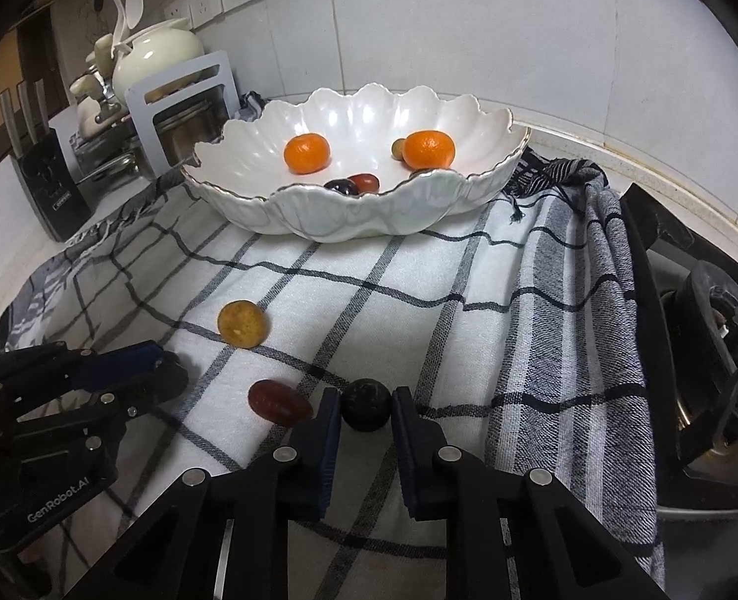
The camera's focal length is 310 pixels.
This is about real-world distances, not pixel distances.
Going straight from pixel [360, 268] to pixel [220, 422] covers 12.3 cm.
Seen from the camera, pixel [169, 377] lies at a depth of 12.5 cm.
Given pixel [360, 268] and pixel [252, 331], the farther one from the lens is pixel [360, 268].
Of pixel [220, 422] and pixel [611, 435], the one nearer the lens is pixel [611, 435].
